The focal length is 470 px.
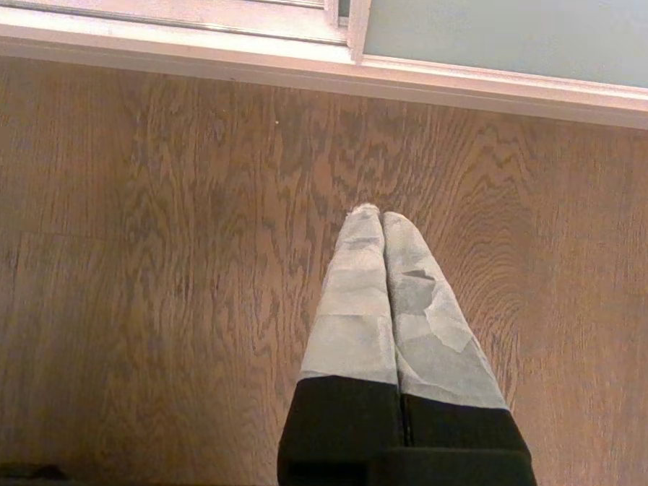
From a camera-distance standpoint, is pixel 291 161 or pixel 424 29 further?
pixel 291 161

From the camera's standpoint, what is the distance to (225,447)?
58.8 cm

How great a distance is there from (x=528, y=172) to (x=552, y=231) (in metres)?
0.09

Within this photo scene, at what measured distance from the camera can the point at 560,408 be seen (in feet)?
1.99

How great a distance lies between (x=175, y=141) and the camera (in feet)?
2.00

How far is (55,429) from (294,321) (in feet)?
1.08

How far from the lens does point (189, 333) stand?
1.955 ft

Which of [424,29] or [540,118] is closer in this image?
[424,29]

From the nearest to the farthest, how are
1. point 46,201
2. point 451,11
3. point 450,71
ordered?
point 451,11 < point 450,71 < point 46,201

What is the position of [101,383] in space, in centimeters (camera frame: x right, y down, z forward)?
(-28.3, 17.9, 59.1)

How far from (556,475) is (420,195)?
0.41 metres

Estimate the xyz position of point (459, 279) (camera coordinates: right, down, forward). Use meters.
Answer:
(0.178, 0.047, 0.606)

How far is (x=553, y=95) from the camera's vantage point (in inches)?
21.93

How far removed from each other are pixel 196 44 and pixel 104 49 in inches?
4.91

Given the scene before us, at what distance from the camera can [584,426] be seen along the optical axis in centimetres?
60.5

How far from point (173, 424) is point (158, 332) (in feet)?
0.39

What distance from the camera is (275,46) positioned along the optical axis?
1.803 ft

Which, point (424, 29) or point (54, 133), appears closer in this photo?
point (424, 29)

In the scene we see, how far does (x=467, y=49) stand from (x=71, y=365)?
609mm

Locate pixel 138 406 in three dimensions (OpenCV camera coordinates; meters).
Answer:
(-0.236, 0.208, 0.590)

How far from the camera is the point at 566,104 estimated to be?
1.920ft

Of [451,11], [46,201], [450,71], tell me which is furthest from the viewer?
[46,201]

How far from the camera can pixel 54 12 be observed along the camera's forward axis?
0.55 m
